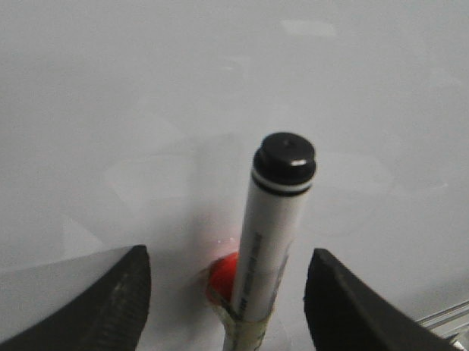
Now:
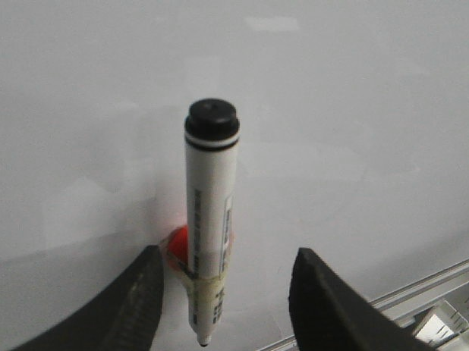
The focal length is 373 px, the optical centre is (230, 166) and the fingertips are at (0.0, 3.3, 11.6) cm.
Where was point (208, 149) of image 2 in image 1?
[277, 193]
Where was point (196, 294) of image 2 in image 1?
[236, 334]
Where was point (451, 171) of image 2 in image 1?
out of view
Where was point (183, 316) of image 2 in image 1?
[213, 344]
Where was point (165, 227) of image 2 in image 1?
[206, 256]
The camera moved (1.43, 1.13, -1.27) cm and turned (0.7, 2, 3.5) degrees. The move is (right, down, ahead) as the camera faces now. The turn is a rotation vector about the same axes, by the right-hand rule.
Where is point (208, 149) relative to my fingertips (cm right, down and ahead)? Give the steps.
In image 1: (277, 193)
Lens distortion: small
Without the rotation = (277, 193) rotated by (-0.7, -2, -3.5) degrees = (266, 195)
Parallax in x = 266 - 208 = 58 px
Pixels from centre = 266 - 230 = 36 px
Depth = (focal length × move right - pixels from centre × move ahead) / parallax = (373 × 1.43 - 36 × (-1.27)) / 58 = (533.39 - (-45.72)) / 58 = 579.11 / 58 = 10.0 cm
Right of the camera = (x - centre x) × depth / focal length = (208 - 230) × 10.0 / 373 = -0.6 cm
Down from the camera = (y - centre y) × depth / focal length = (149 - 166) × 10.0 / 373 = -0.5 cm
From the fingertips = (right, down, depth) - fingertips = (-0.6, -0.5, 10.0) - (0.0, 3.3, 11.6) = (-0.6, -3.8, -1.6) cm
Between the fingers? no
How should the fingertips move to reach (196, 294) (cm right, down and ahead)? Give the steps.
In image 1: (236, 334)
Lens distortion: small
Without the rotation = (236, 334) rotated by (-0.7, -2, -3.5) degrees = (233, 339)
Parallax in y = 339 - 294 = 45 px
Pixels from centre = 339 - 166 = 173 px
Depth = (focal length × move down - pixels from centre × move ahead) / parallax = (373 × 1.13 - 173 × (-1.27)) / 45 = (421.49 - (-219.71)) / 45 = 641.2 / 45 = 14.2 cm
Right of the camera = (x - centre x) × depth / focal length = (196 - 230) × 14.2 / 373 = -1.3 cm
Down from the camera = (y - centre y) × depth / focal length = (294 - 166) × 14.2 / 373 = 4.9 cm
From the fingertips = (right, down, depth) - fingertips = (-1.3, 4.9, 14.2) - (0.0, 3.3, 11.6) = (-1.3, 1.6, 2.6) cm
Between the fingers? no
